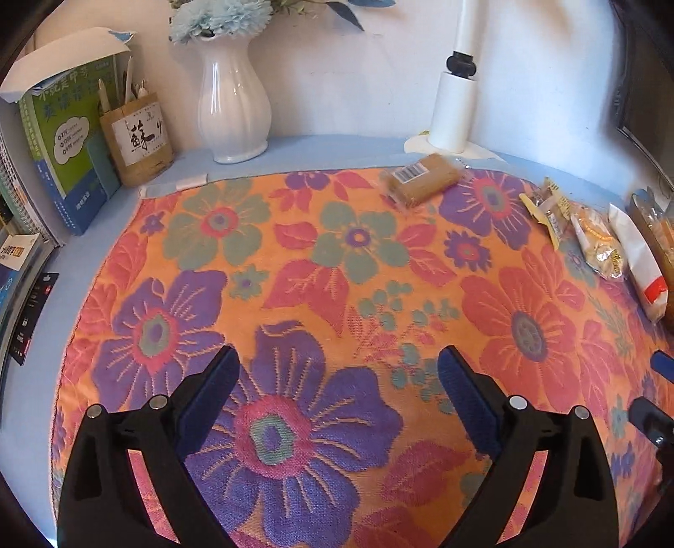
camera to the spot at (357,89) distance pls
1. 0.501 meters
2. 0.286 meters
2.

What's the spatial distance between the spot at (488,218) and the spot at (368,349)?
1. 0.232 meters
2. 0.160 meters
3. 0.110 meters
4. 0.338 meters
2.

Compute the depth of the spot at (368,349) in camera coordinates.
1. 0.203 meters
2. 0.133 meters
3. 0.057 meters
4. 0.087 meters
2.

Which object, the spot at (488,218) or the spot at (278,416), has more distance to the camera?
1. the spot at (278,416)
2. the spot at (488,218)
2.

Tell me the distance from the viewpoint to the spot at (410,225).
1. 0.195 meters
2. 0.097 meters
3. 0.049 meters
1.

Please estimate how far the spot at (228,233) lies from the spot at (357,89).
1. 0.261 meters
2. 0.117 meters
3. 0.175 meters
1.

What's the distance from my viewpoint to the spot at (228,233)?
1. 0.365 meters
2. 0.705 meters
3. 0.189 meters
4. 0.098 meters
3.

